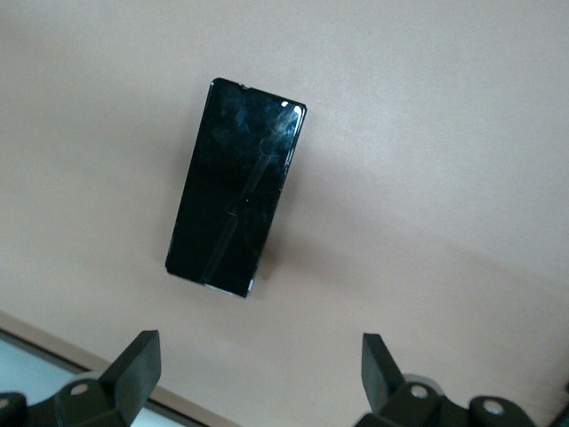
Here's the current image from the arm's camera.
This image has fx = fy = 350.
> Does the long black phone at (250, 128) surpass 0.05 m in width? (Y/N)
Y.
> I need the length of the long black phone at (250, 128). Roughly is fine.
Roughly 0.15 m.
